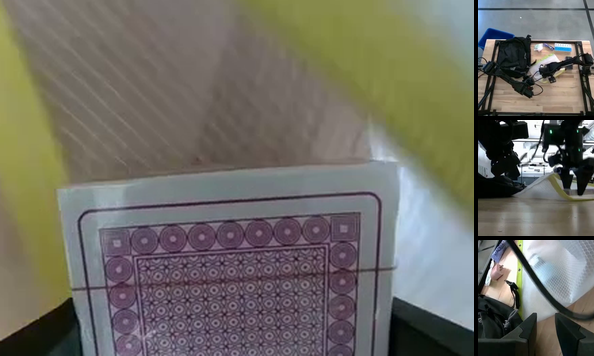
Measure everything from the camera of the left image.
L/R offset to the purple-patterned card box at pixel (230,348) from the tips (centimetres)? left by 0.3cm
